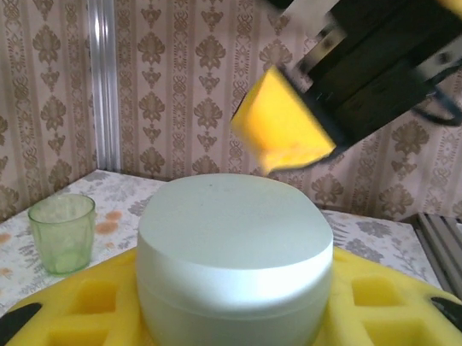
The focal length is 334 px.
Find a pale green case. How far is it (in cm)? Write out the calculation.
Position in the image: (234, 248)
Opposite edges: (137, 259), (332, 259)
Apparent size = 332 − 137 = 195 px
True size ≈ 3.5 cm
Depth = focal length × true size / apparent size = 334 × 3.5 / 195 = 6.0 cm
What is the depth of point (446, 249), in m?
0.566
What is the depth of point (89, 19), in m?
0.738
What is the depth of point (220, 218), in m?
0.065
